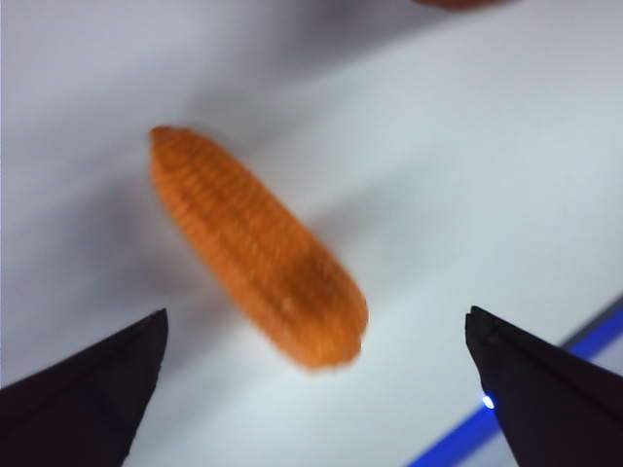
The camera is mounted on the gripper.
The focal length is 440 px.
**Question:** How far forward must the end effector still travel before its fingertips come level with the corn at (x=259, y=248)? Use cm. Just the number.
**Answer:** 5.5

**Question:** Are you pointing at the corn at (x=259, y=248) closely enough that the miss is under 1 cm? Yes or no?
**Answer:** no

